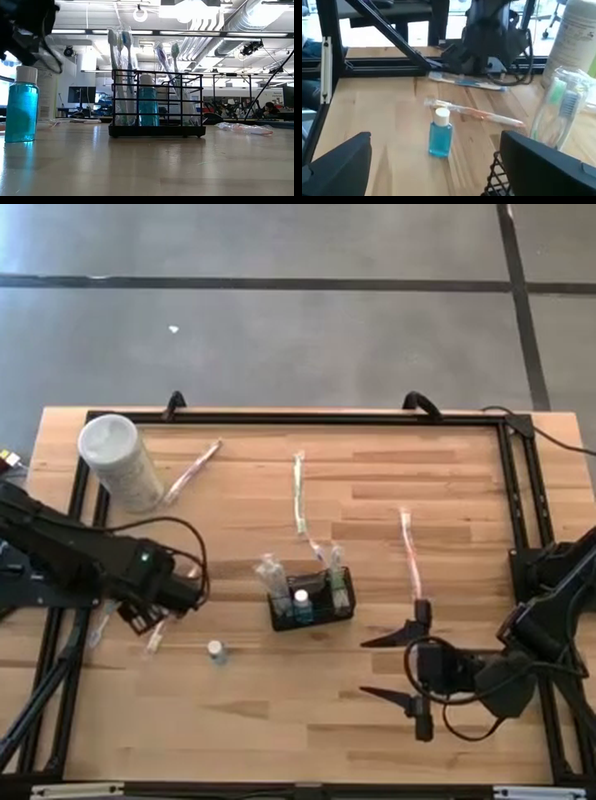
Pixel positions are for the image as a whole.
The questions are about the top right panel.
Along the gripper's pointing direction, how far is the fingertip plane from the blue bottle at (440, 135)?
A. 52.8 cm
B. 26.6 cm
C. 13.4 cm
B
